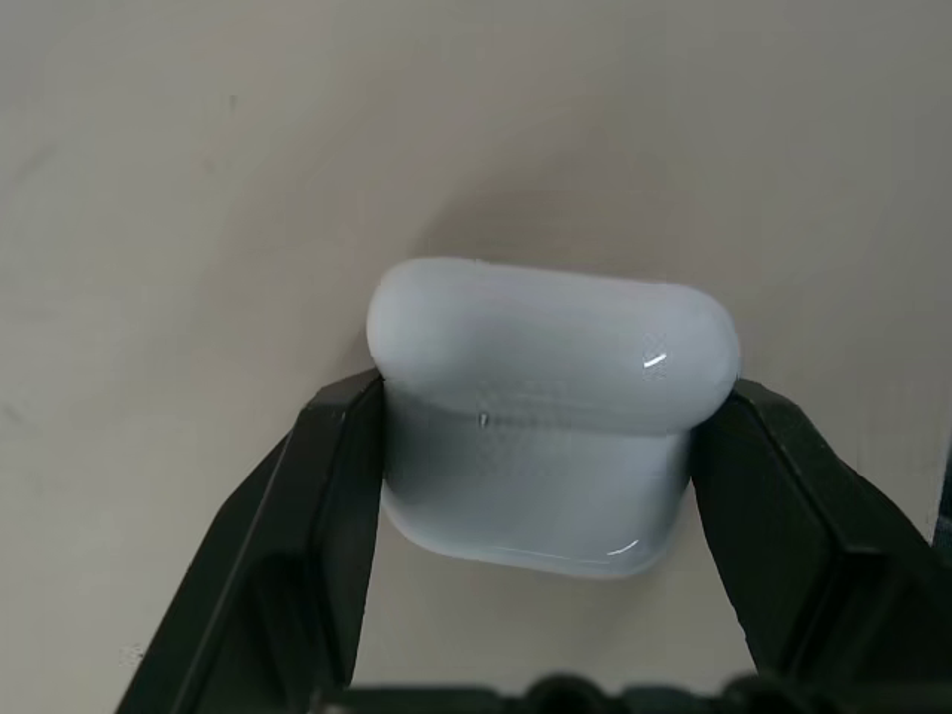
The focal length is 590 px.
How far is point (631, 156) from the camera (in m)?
0.087
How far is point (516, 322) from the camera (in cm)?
7.8
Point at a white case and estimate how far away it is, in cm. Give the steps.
Pixel: (552, 433)
Edges: (387, 402), (689, 438)
Size in pixels = √((689 - 387)² + (438 - 402)²) = 304 px
Real size ≈ 4.5 cm
Distance from the camera = focal length × real size / size in pixels = 590 × 4.5 / 304 = 8.7 cm
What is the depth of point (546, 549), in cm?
8.9
